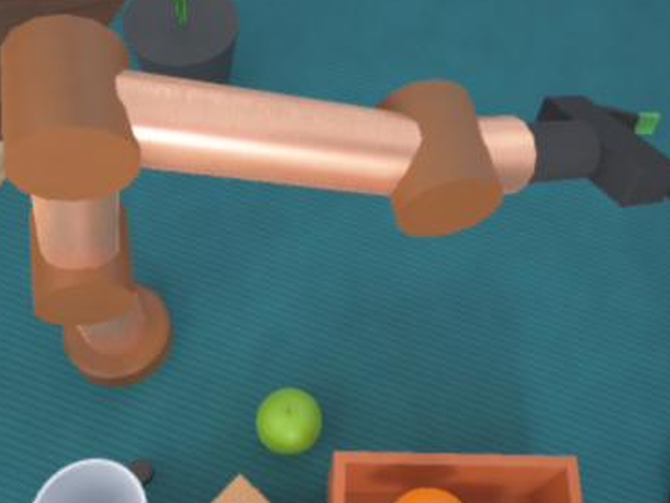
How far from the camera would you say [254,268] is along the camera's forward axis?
854mm

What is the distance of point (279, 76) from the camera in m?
0.976

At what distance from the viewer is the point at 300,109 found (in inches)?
20.12

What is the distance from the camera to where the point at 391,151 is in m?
0.526

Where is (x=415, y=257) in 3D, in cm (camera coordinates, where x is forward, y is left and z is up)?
(87.0, -8.9, -0.7)

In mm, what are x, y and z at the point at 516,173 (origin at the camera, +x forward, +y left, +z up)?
(572, -132, 57)

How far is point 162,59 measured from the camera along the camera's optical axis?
0.836m

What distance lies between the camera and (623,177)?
603mm

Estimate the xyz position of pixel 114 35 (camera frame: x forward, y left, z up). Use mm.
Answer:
(494, 136, 134)

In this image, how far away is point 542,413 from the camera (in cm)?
79.7

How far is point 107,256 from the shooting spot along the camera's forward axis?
611 millimetres

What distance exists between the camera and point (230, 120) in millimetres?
492
